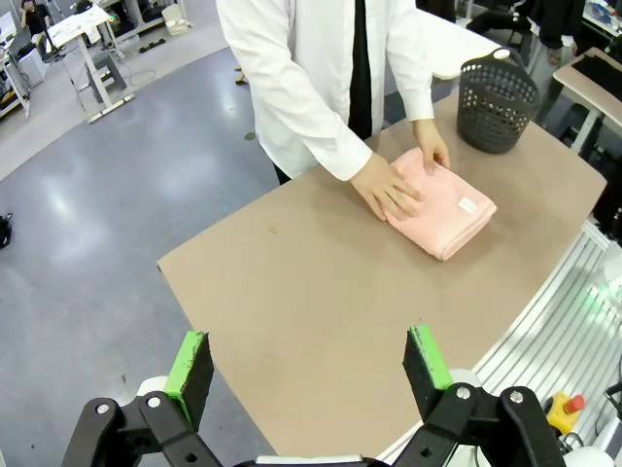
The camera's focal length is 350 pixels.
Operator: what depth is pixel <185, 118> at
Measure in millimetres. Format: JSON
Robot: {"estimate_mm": 2500}
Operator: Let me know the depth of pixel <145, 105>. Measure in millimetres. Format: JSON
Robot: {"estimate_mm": 2678}
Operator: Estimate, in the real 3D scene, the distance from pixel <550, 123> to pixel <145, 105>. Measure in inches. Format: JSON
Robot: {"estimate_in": 136.7}
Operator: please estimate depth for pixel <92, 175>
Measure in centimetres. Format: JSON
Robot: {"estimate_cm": 220.8}
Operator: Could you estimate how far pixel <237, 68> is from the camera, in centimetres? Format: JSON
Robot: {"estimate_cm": 289.3}
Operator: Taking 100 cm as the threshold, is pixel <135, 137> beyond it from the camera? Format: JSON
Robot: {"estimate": true}
